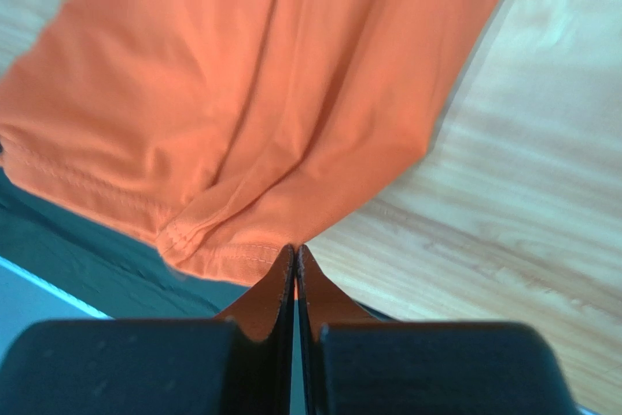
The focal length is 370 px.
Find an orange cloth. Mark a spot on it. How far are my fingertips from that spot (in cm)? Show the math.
Where the fingertips would meet: at (298, 250), depth ≈ 14.9 cm
Orange cloth: at (210, 120), depth ≈ 20.9 cm
Ahead = object depth - fingertip depth = 20.9 - 14.9 = 6.0 cm
Right of the fingertips ≈ -5.0 cm
Down from the fingertips ≈ -6.6 cm
Distance = √(ahead² + right² + down²) = √(6.0² + (-5.0)² + (-6.6)²) = 10.2 cm
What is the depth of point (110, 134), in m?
0.20
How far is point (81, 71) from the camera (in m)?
0.20
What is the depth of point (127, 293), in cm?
29.6
